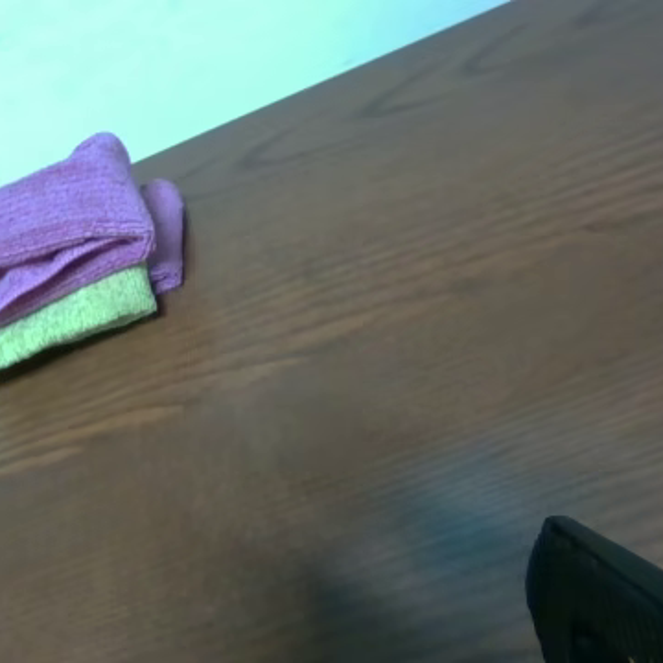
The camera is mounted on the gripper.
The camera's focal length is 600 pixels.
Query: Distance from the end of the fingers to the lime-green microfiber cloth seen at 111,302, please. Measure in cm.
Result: It measures 29.9 cm.
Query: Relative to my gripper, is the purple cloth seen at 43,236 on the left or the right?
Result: Should be left.
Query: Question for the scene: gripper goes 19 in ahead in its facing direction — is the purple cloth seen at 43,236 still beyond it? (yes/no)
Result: no
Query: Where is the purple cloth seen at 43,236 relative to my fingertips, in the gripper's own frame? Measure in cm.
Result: Using the gripper's own axes, the move from the fingertips to the purple cloth seen at 43,236 is 12.3 cm to the left, 3.3 cm down and 27.2 cm forward.
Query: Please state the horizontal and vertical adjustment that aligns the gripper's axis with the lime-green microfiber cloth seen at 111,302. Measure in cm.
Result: The gripper should go 8.7 cm to the left and 7.7 cm down.
